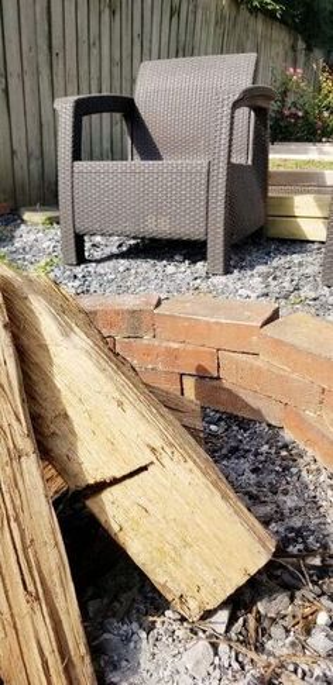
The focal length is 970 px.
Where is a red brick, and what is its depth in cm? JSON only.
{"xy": [213, 322], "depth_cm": 156.0}
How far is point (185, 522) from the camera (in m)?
1.232
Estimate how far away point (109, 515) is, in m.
1.239
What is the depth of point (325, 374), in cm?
145.6
